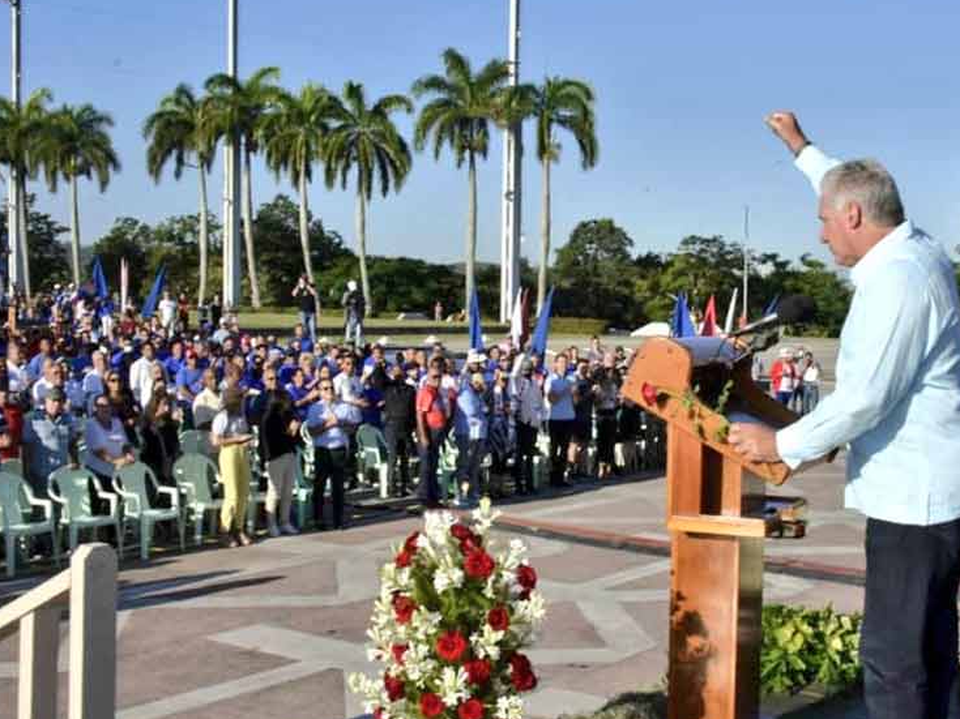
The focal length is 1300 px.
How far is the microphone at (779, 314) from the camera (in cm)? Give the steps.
Opposite edges: (728, 334), (814, 312)
True span across the line of sight ≈ 26.6 cm
Span in the image = √((814 - 728)² + (334 - 312)²) = 89 px
Distance = focal length · true span / span in the image = 1300 · 26.6 / 89 = 388.5 cm
